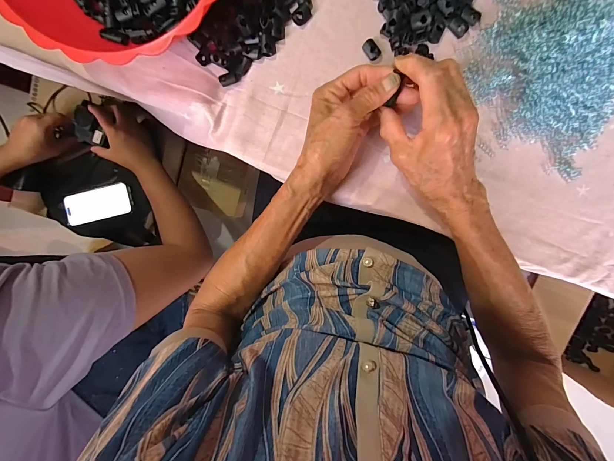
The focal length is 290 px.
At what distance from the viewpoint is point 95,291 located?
378 mm

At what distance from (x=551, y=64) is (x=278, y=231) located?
0.323m

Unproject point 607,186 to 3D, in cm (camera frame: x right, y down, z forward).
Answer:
(34.5, -5.1, 33.7)

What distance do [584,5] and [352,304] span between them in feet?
1.206

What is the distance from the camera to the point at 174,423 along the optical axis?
195 millimetres

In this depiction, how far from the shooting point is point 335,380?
23.1cm

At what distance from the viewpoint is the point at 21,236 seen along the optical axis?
1.289 meters

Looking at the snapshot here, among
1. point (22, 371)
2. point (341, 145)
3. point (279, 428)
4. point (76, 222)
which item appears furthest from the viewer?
point (76, 222)

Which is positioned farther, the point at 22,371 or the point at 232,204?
the point at 232,204

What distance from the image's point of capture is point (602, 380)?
868 millimetres

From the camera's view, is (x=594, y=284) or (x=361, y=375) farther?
(x=594, y=284)

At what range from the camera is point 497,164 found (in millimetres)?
336

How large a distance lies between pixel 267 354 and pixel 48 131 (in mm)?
665

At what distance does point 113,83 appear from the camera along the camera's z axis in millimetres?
355

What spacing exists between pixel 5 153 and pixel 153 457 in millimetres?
671

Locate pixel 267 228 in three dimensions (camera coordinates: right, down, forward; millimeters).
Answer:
(-43, -2, 325)

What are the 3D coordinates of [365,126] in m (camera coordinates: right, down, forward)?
(0.063, -0.112, 0.317)

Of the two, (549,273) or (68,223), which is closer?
(549,273)

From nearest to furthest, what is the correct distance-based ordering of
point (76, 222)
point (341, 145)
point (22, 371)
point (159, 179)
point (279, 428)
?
point (279, 428) → point (341, 145) → point (22, 371) → point (159, 179) → point (76, 222)

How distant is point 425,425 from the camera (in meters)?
0.218

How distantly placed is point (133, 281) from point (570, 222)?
567mm

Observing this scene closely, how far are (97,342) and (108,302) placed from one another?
0.050m

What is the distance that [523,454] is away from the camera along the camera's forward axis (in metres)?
0.230
